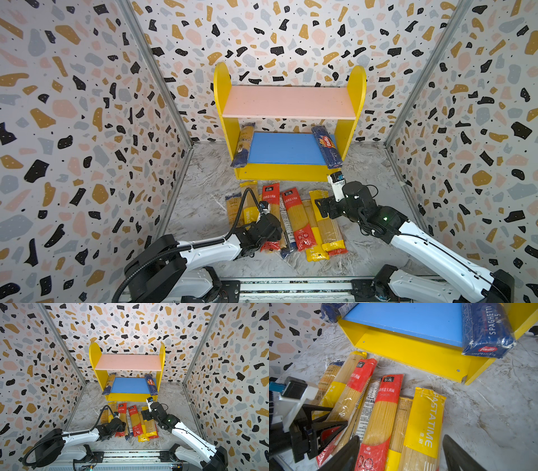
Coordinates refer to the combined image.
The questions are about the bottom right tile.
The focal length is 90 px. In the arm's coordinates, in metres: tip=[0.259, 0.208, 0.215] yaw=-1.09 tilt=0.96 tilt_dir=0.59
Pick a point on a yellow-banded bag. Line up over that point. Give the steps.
Yellow-banded bag: pixel (426, 419)
Spot straight below the gripper: (410, 439)
Error right in the picture ≈ 0.043 m
Error up in the picture ≈ 0.041 m
Picture right, in the arm's axes = (cos(yaw), sin(yaw)) = (cos(-1.09), sin(-1.09)) = (0.462, -0.887)
Picture up, in the arm's axes = (-sin(yaw), cos(yaw)) = (0.887, 0.462)
Move = error right × picture right + error up × picture up = 0.043 × (0.462, -0.887) + 0.041 × (0.887, 0.462) = (0.056, -0.019) m
Target = tip + move = (0.259, 0.208) + (0.056, -0.019) = (0.315, 0.189) m
Distance to move = √(0.056² + (-0.019)²) = 0.059 m
Lined up to begin with (within 0.02 m)? 0.059 ≥ 0.02, so no
